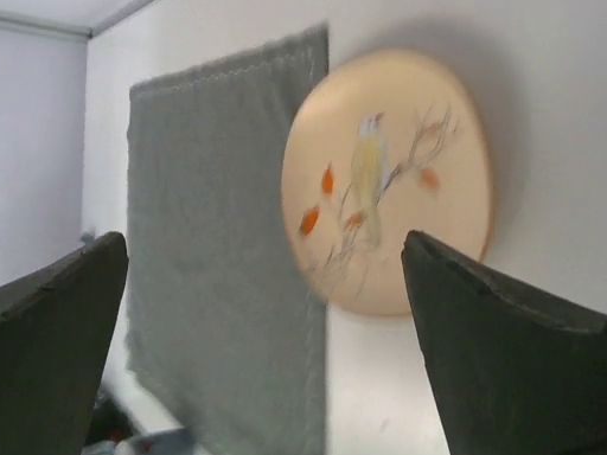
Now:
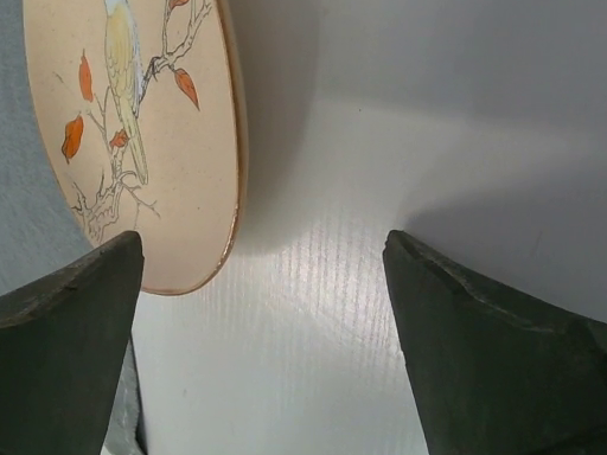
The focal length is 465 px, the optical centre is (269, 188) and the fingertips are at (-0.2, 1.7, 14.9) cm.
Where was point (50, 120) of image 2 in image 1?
[293, 208]
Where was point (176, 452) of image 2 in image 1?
out of view
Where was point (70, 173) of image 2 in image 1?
[305, 245]
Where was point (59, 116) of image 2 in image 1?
[300, 206]
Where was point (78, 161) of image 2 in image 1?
[313, 236]
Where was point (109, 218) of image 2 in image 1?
[339, 274]
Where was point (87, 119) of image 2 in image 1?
[323, 206]
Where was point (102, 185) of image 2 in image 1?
[333, 252]
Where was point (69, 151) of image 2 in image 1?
[305, 230]
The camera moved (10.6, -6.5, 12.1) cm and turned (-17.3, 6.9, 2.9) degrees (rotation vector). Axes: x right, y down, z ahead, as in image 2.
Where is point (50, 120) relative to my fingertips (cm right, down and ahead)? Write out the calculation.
Match in image 1: (293, 208)
Lens distortion: small
Without the rotation = (293, 208) rotated by (17.3, -6.9, -2.9) degrees = (234, 65)
Parallax in x = 234 − 50 = 184 px
Pixels from centre = 234 − 269 = -35 px
Depth = (focal length × move right − pixels from centre × move ahead) ÷ parallax = (465 × 10.6 − (-35) × 12.1) ÷ 184 = (4929 − (-423.5)) ÷ 184 = 5352.5 ÷ 184 = 29.1 cm
Right of the camera = (x − centre x) × depth ÷ focal length = (50 − 269) × 29.1 ÷ 465 = -13.7 cm
Down from the camera = (y − centre y) × depth ÷ focal length = (120 − 188) × 29.1 ÷ 465 = -4.3 cm
From the fingertips = (right, down, depth) − fingertips = (-13.7, -4.3, 29.1) − (-0.2, 1.7, 14.9) = (-13.5, -6.0, 14.2) cm
Would closing now pinch that exact spot? no
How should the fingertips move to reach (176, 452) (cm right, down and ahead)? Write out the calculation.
Match in image 1: out of view, so can't triangulate
Estimated depth ≈ 32.8 cm
Right of the camera ≈ -6.7 cm
Down from the camera ≈ 18.8 cm
From the fingertips = (right, down, depth) − fingertips = (-6.7, 18.8, 32.8) − (-0.2, 1.7, 14.9) = (-6.5, 17.1, 17.9) cm
Would closing now pinch that exact spot? no
